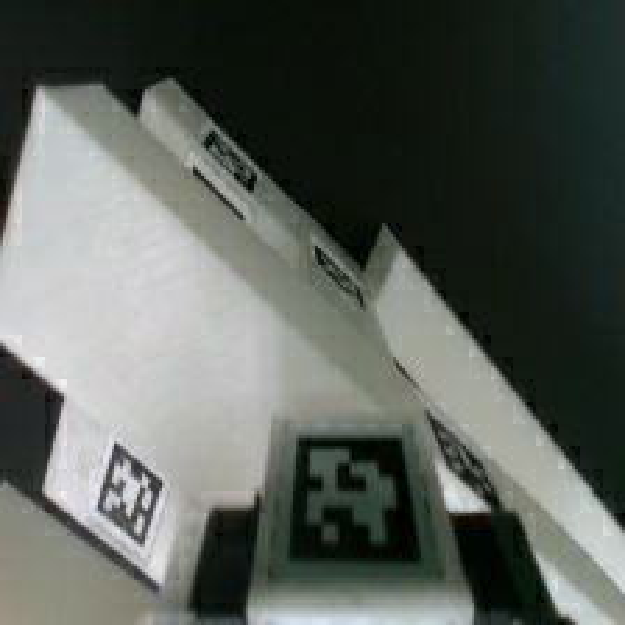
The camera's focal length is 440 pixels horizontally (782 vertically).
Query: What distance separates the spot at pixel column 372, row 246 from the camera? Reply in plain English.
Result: Depth: 0.192 meters.
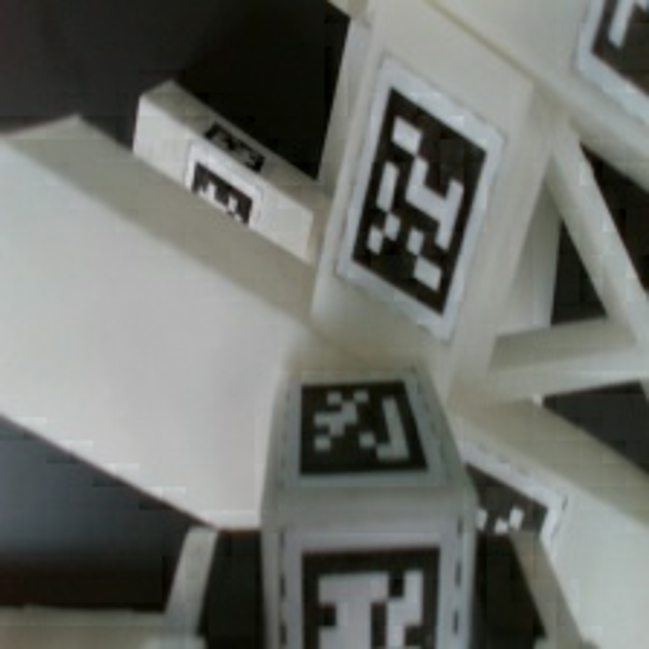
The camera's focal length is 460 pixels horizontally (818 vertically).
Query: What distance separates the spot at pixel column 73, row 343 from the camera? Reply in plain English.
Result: Depth: 0.093 meters.
